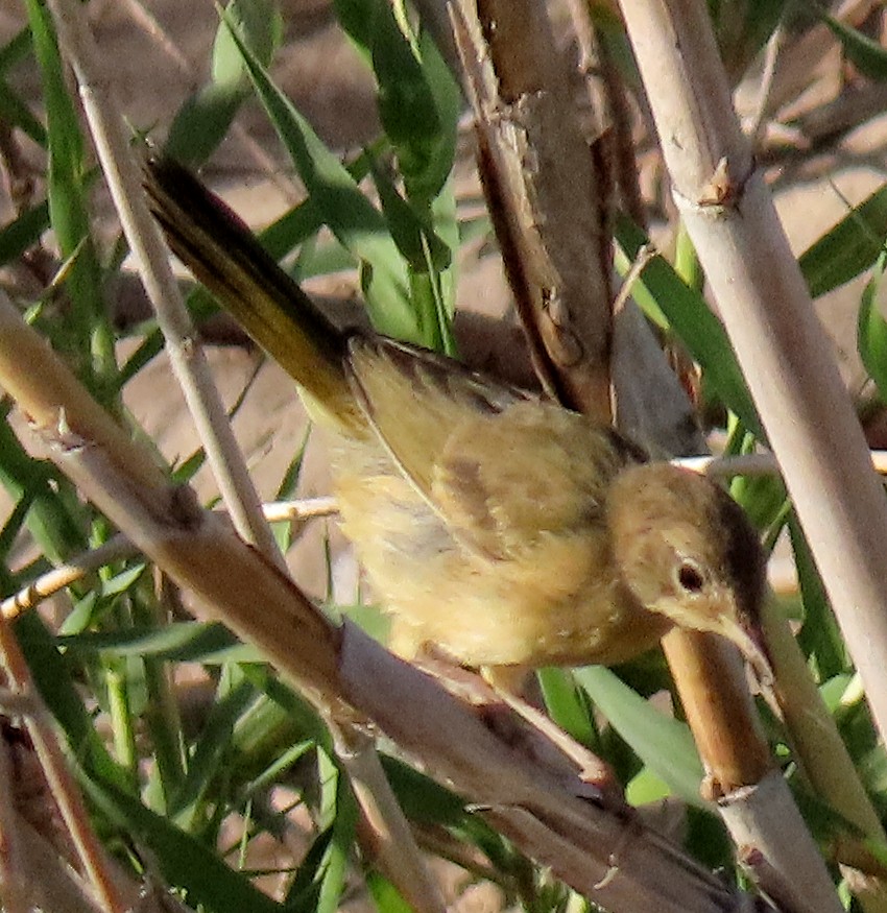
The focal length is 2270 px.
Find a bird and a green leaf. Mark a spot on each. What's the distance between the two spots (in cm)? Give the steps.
Bird: pixel (482, 485), depth ≈ 32.7 cm
Green leaf: pixel (341, 210), depth ≈ 29.3 cm
Gap in the image plane ≈ 4.1 cm
Depth gap = 32.7 - 29.3 = 3.4 cm
Total distance = √(gap in the image plane² + depth gap²) = √(4.1² + 3.4²) = 5.3 cm
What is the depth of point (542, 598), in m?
0.306
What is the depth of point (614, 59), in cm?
31.5
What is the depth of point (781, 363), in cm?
20.6
